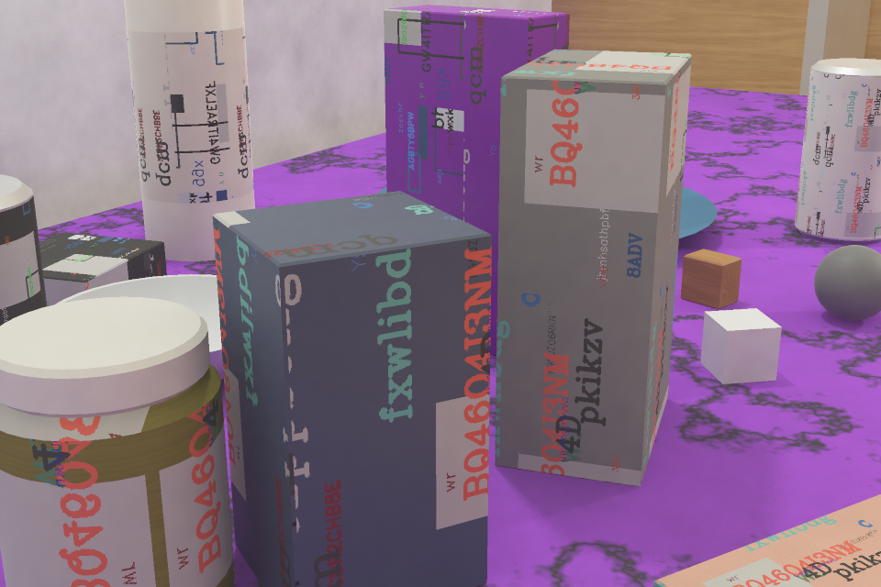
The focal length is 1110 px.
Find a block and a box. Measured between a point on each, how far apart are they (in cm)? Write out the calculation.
Block: at (741, 346), depth ~ 54.2 cm
Box: at (587, 259), depth ~ 42.5 cm
Offset in the image plane ~ 9.8 cm
Depth offset = 54.2 - 42.5 = 11.7 cm
Total distance = sqrt(offset in the image plane**2 + depth offset**2) = sqrt(9.8**2 + 11.7**2) = 15.3 cm
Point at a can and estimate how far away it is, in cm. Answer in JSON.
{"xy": [841, 154], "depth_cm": 75.8}
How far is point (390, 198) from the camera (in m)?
0.385
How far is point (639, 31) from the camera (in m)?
3.320
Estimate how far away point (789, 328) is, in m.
0.621
